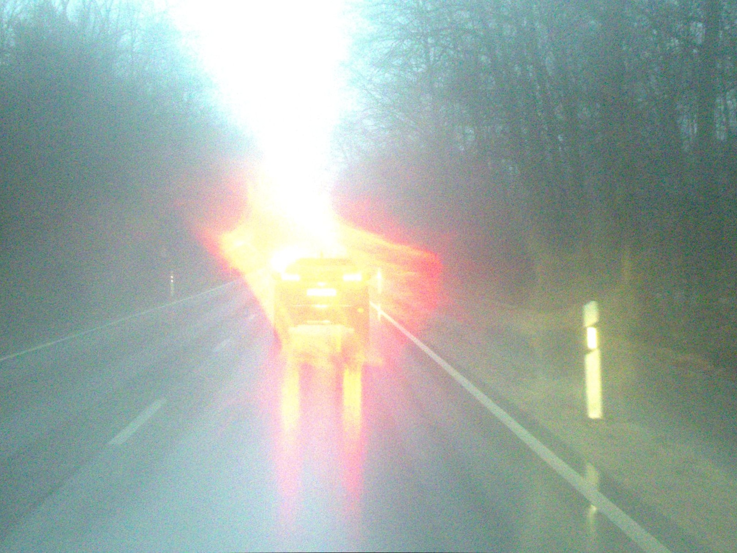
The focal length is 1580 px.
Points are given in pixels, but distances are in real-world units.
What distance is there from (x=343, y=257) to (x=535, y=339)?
13.4 metres

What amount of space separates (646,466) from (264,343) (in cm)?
1629

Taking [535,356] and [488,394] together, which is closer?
[535,356]

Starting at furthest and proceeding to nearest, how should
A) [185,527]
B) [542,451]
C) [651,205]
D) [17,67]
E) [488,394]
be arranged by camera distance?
[17,67] > [651,205] > [488,394] > [542,451] > [185,527]

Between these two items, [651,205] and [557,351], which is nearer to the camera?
[557,351]

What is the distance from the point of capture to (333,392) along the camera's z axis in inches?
1090

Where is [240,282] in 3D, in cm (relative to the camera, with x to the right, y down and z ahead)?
(-224, 11, 2750)

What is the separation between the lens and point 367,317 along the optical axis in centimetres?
2767

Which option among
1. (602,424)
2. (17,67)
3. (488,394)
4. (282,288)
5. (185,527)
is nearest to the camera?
(185,527)

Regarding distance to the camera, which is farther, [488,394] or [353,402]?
[353,402]

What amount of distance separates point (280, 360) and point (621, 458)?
15.8 m

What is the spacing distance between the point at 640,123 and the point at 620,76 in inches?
48.5

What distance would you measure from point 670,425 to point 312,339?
45.8 ft

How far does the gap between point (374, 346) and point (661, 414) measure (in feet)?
44.7

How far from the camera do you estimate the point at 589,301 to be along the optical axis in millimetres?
14484

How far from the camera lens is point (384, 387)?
27.6 meters

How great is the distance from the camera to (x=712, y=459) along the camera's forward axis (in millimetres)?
12376

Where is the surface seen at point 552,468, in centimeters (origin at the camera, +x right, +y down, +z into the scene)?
(141, 147, 1216)

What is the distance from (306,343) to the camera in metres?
27.7

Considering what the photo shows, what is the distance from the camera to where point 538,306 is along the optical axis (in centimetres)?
1457

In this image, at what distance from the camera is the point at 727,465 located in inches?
470

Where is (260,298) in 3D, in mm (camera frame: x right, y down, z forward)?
(-1894, 382, 27707)

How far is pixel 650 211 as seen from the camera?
3938 cm
